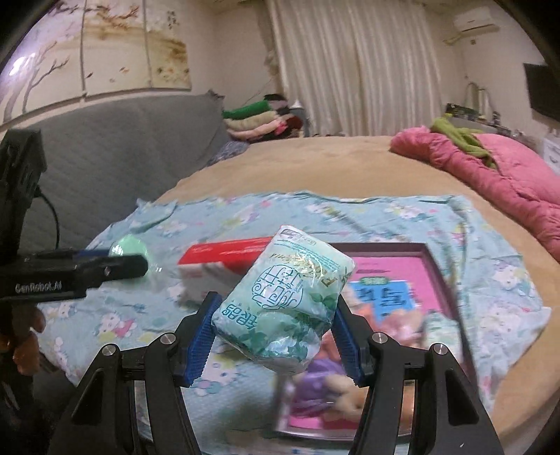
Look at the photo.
Which way the grey headboard at (116, 144) moves to reach the pale green tissue pack, left or right in the image: right.
the depth move for the grey headboard at (116, 144) to reach the pink tray at (403, 266), relative to the camera, is closer
The grey headboard at (116, 144), compared to the pink tray at (403, 266), appears on the left side in the image.
The way the grey headboard at (116, 144) must go, vertically in the frame, to land at the sponge is down.
